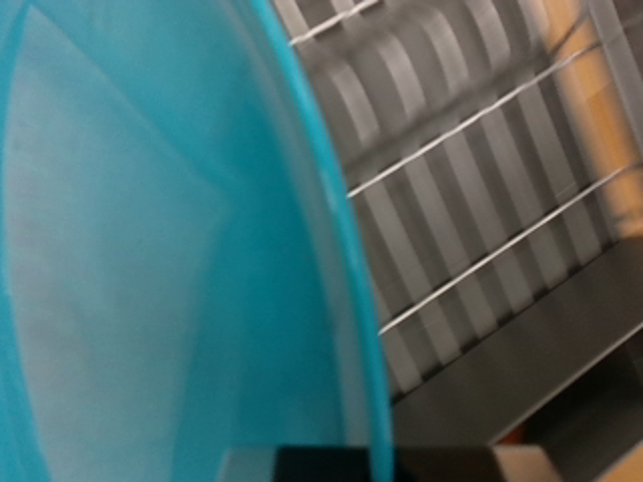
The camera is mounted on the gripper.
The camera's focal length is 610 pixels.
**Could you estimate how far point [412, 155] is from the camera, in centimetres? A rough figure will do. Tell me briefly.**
Looks like 39 cm.

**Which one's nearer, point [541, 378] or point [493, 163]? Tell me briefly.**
Point [541, 378] is the nearer one.

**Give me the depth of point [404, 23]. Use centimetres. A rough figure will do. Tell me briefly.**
Point [404, 23] sits about 36 cm away.

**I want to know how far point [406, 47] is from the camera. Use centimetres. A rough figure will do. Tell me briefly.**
Roughly 36 cm from the viewpoint.

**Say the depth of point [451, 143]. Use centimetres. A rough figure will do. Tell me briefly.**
Roughly 40 cm from the viewpoint.

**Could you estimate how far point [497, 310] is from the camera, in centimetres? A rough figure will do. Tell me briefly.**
Somewhere near 41 cm.

